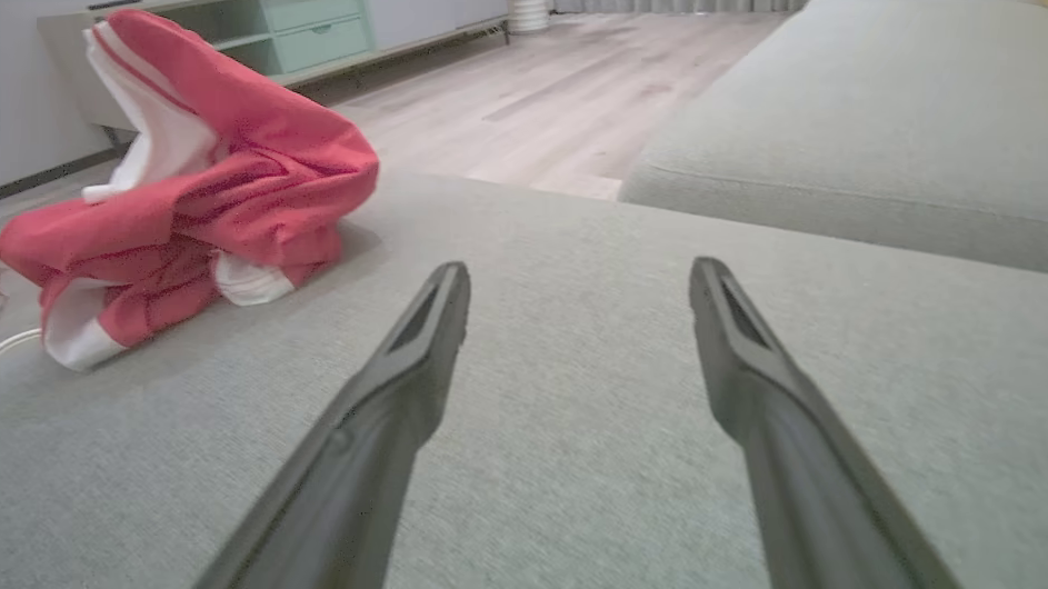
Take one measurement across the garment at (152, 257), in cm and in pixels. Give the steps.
Actual size ≈ 19.7 cm
Opposite edges: (98, 363), (251, 70)
Apparent size = sqrt((251 - 98)^2 + (363 - 70)^2) = 331 px
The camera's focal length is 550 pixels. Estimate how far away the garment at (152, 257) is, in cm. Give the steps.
Distance = focal length * actual size / apparent size = 550 * 19.7 / 331 = 32.7 cm
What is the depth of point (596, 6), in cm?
401.1
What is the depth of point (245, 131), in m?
0.364
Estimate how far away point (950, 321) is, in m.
0.269
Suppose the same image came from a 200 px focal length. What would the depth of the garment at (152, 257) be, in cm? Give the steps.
Distance = focal length * actual size / apparent size = 200 * 19.7 / 331 = 11.9 cm
